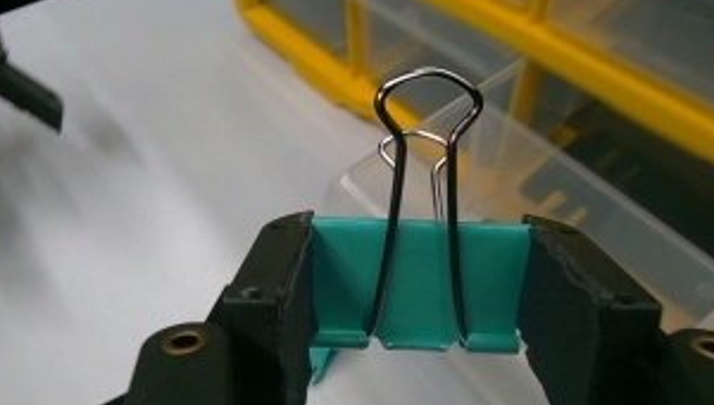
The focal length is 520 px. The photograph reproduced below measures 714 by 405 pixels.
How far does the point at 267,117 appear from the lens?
1.180 ft

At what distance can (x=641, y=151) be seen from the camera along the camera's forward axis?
28.7 centimetres

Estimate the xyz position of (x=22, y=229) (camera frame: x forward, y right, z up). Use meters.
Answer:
(0.309, -0.199, -0.016)

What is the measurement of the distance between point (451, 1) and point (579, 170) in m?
0.096

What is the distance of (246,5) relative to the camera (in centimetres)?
39.9

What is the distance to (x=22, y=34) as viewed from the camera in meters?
0.436

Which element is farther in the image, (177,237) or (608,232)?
(177,237)

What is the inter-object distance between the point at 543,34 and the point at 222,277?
198 millimetres

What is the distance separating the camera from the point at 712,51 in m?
0.162

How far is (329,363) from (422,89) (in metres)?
0.160

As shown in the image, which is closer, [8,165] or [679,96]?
[679,96]

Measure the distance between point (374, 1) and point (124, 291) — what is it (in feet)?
0.666

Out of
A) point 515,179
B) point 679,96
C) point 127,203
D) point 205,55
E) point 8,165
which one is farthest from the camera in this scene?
point 205,55

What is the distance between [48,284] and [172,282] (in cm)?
6.9

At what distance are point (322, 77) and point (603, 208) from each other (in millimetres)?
217

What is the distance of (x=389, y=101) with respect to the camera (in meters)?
0.330

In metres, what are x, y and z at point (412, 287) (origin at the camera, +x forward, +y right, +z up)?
(0.090, 0.010, -0.015)

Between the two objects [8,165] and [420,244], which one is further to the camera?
[8,165]

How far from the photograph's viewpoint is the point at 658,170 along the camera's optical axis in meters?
0.279

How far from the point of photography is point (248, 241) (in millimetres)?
296

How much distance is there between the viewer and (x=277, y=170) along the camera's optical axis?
1.079 feet

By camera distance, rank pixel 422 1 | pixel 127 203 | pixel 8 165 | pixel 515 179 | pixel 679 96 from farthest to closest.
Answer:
1. pixel 8 165
2. pixel 127 203
3. pixel 422 1
4. pixel 515 179
5. pixel 679 96

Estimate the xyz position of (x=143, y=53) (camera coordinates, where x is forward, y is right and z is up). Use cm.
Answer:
(41.2, -16.8, 11.7)
